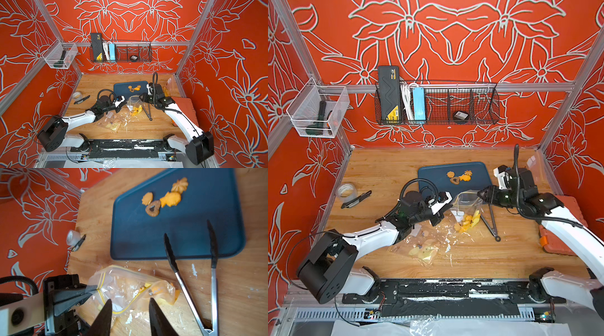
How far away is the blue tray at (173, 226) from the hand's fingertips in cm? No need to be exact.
24
